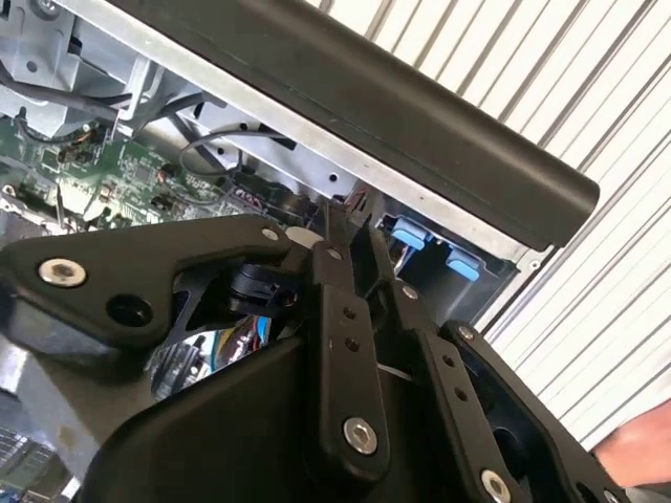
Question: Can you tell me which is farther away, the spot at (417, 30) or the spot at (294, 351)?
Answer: the spot at (417, 30)

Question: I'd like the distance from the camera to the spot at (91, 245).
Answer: 0.077m

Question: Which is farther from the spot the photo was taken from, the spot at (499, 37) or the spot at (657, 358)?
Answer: the spot at (657, 358)

